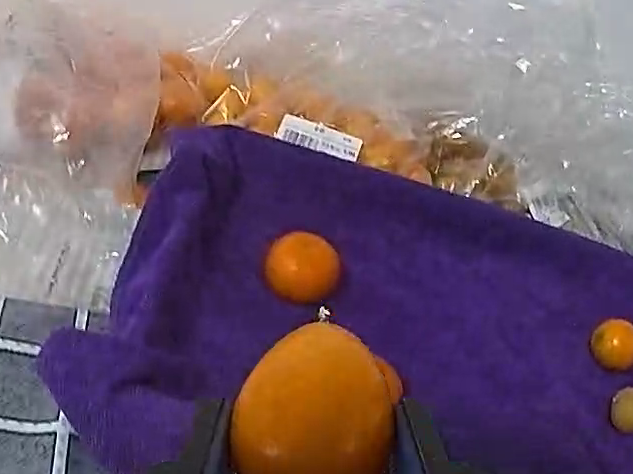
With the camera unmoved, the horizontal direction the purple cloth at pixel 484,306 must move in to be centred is left.
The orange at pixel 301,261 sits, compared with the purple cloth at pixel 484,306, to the left in the photo.
